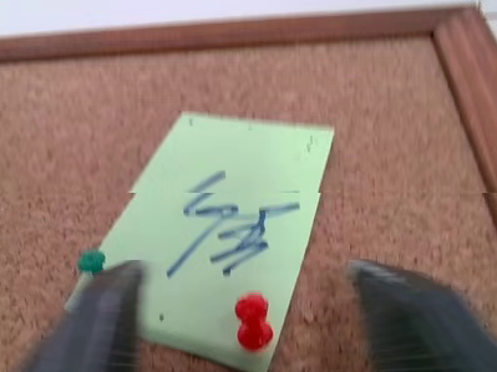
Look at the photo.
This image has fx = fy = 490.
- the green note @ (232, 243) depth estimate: 12.8 cm
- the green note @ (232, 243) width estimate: 5.0 cm
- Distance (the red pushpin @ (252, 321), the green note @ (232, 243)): 3.0 cm
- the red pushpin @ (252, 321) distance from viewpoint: 10.3 cm
